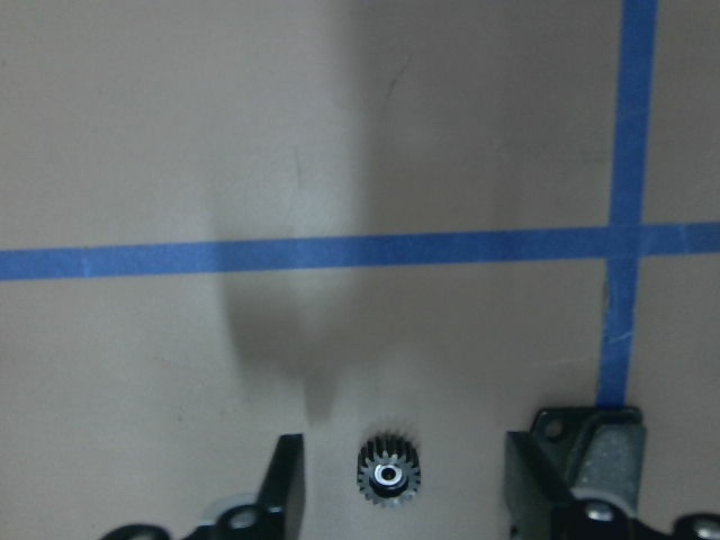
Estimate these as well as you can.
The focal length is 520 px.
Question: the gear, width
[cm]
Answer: Approx. 2.1 cm

